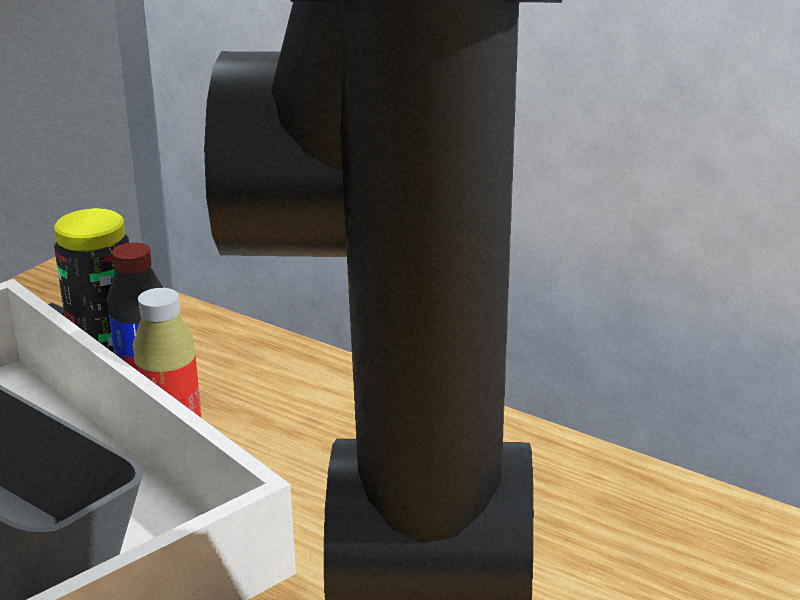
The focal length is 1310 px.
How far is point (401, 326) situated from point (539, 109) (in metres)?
0.573

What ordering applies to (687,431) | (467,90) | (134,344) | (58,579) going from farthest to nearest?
(687,431) → (134,344) → (58,579) → (467,90)

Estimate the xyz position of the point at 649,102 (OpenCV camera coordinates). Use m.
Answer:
(0.205, -0.162, 1.072)

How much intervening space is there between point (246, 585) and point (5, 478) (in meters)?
0.201

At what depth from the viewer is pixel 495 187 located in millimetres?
573

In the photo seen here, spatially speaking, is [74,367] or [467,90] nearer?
[467,90]

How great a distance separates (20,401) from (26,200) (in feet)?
9.025

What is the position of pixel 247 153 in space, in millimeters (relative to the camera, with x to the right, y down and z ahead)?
(-70, -67, 600)

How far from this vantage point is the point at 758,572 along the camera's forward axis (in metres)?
0.891

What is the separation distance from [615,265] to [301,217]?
59.3cm

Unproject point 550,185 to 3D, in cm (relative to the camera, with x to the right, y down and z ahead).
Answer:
(13.4, -10.2, 116.1)

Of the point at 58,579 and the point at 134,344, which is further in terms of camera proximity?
the point at 134,344

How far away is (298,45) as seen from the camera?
0.565 m

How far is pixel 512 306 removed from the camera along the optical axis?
1241 millimetres

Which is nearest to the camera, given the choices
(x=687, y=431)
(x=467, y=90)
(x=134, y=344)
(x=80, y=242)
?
(x=467, y=90)

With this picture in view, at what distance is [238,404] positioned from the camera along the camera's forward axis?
3.563ft

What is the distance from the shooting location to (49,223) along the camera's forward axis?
134.01 inches

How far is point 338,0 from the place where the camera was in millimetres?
530

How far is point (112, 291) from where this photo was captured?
3.434 ft

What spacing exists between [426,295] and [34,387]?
613 millimetres

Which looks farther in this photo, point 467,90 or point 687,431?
point 687,431

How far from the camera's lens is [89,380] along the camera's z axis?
103.9 centimetres

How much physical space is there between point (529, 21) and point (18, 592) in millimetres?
621
